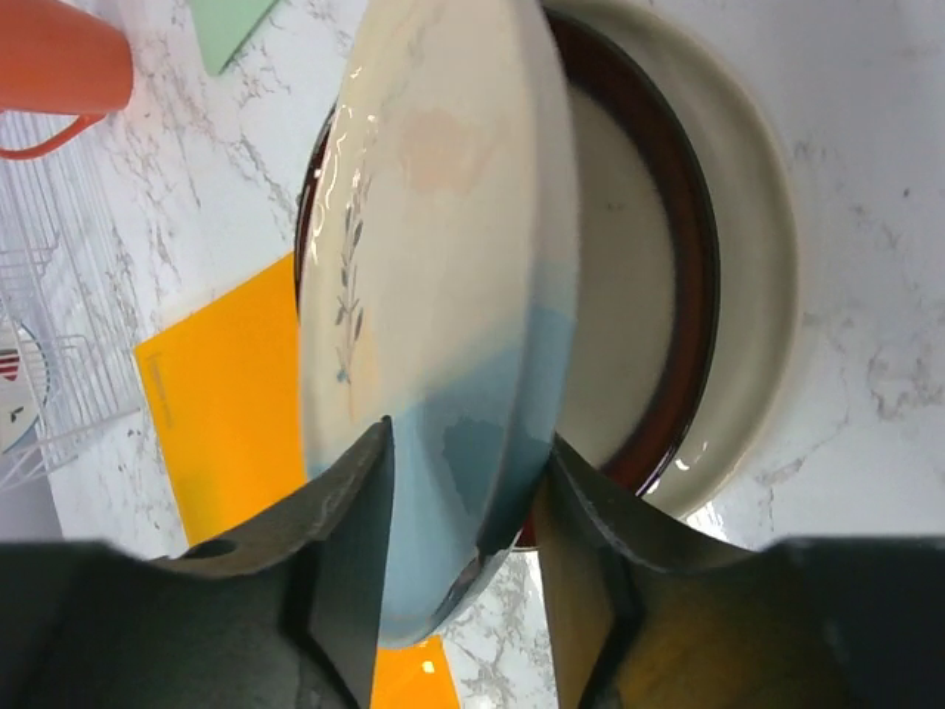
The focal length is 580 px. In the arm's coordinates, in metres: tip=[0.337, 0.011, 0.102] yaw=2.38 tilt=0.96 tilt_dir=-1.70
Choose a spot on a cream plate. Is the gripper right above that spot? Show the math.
Cream plate: pixel (440, 266)
Spot straight below the gripper: (462, 436)
Offset right in the image ≈ -0.010 m
Offset up in the image ≈ 0.043 m
Image right, in the arm's axes = (cos(yaw), sin(yaw)) = (cos(2.38), sin(2.38)) = (-0.724, 0.690)
Image up, in the arm's axes = (-sin(yaw), cos(yaw)) = (-0.690, -0.724)
Move = offset right × image right + offset up × image up = -0.010 × (-0.724, 0.690) + 0.043 × (-0.690, -0.724) = (-0.022, -0.038) m
Goal = tip + move = (0.337, 0.011) + (-0.022, -0.038) = (0.315, -0.027) m
Length of the move = √((-0.022)² + (-0.038)²) = 0.044 m
Lined up (within 0.02 m)? 0.044 ≥ 0.02, so no
